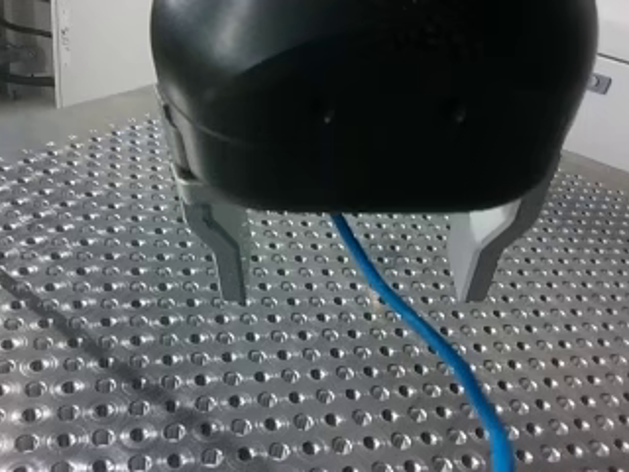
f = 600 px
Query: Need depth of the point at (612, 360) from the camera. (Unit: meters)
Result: It's about 0.350 m away.
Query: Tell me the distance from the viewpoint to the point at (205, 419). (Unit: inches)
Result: 10.2 in.
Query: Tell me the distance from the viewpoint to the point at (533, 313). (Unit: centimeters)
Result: Somewhere near 37.5 cm.
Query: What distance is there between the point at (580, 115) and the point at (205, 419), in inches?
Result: The distance is about 37.8 in.
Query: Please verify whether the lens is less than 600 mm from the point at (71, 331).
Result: Yes
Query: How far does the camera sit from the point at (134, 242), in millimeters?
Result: 361 mm.
